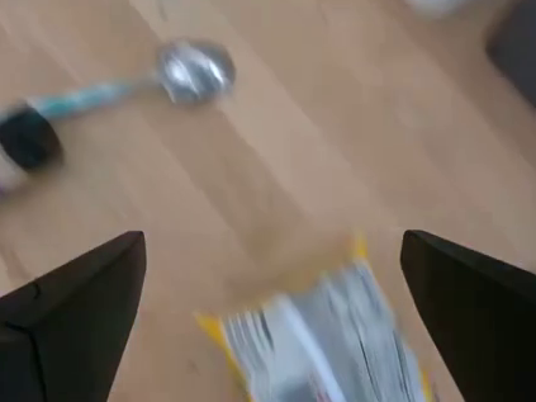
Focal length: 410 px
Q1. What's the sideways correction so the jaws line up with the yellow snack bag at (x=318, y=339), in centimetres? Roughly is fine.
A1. Right by 4 centimetres.

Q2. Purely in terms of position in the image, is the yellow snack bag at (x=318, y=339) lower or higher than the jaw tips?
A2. Lower.

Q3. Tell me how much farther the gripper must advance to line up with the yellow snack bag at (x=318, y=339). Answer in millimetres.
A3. 90 millimetres.

